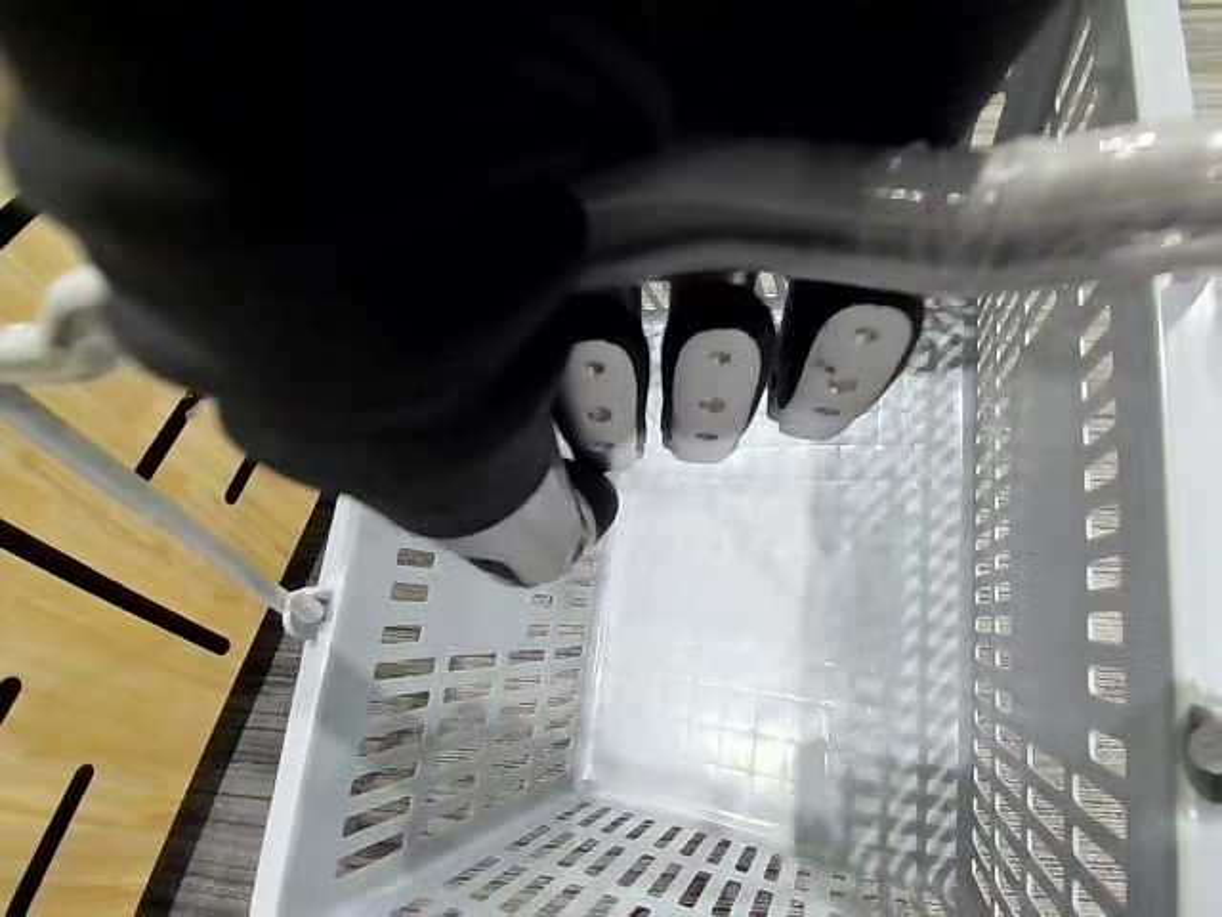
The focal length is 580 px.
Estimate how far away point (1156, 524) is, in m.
0.113
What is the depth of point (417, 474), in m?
0.070
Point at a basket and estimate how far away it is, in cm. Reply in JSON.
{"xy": [854, 673], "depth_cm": 30.7}
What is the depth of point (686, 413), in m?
0.103
